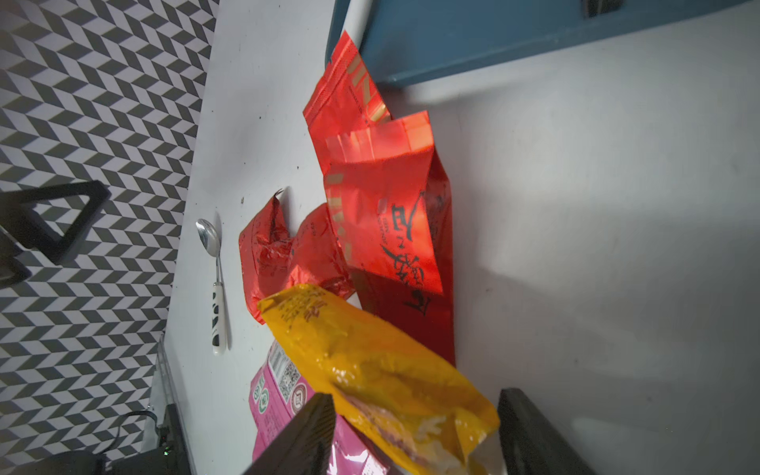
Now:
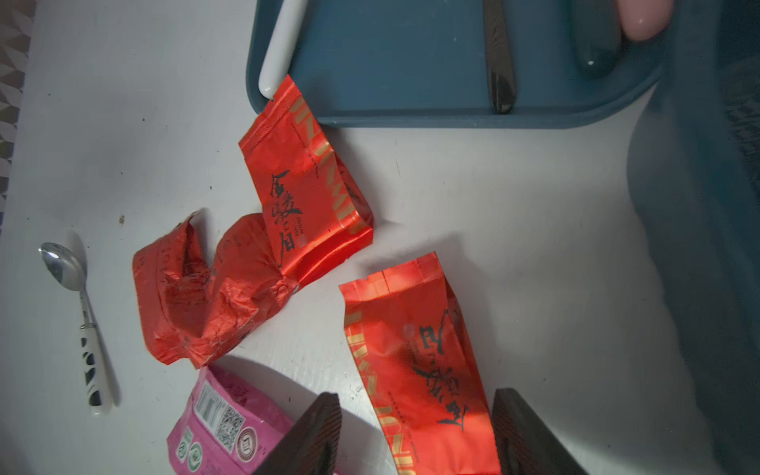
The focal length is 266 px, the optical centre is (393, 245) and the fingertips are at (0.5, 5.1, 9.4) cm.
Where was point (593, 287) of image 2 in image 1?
out of view
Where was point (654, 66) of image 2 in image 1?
out of view
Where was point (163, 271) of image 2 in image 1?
[255, 235]
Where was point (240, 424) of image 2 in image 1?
[296, 379]
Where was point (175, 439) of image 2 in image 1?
[254, 383]
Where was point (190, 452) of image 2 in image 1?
[261, 396]
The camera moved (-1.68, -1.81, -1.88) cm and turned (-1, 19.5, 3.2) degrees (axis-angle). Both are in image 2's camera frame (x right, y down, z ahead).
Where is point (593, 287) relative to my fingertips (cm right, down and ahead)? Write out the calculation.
In image 1: out of view, so can't triangulate
Depth by eye ≈ 10.8 cm
Right of the camera ≈ 8.1 cm
Down from the camera ≈ 1.5 cm
From the fingertips = (right, down, depth) - fingertips = (8.1, 1.5, 10.8) - (0.5, 5.1, 9.4) = (7.6, -3.6, 1.4) cm
Would the fingertips close on that exact spot? no
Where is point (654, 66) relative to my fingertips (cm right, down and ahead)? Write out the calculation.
In image 1: out of view, so can't triangulate
Depth by eye ≈ 9.9 cm
Right of the camera ≈ 9.8 cm
Down from the camera ≈ -6.3 cm
From the fingertips = (right, down, depth) - fingertips = (9.8, -6.3, 9.9) - (0.5, 5.1, 9.4) = (9.3, -11.4, 0.5) cm
Would the fingertips close on that exact spot? no
